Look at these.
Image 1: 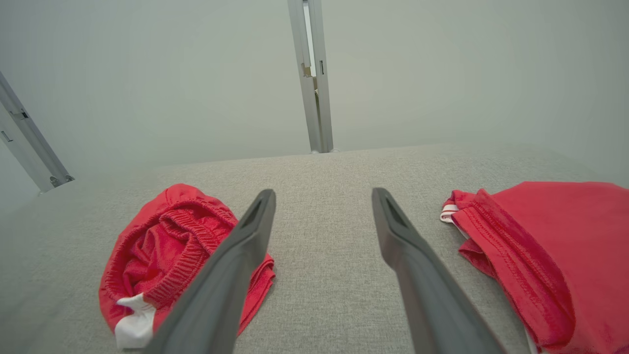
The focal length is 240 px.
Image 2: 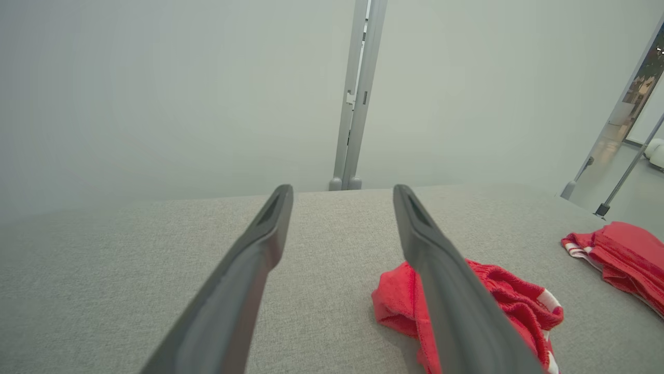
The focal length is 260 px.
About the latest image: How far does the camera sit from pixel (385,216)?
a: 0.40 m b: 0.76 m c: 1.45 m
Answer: a
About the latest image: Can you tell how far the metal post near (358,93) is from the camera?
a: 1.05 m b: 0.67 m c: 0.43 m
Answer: b
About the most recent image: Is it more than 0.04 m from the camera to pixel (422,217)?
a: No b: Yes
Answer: b
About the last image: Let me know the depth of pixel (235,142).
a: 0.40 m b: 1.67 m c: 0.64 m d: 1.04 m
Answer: c
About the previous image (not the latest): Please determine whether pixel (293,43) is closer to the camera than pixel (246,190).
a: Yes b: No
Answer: b
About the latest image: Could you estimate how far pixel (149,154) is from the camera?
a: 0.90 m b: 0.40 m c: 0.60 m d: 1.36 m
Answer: c
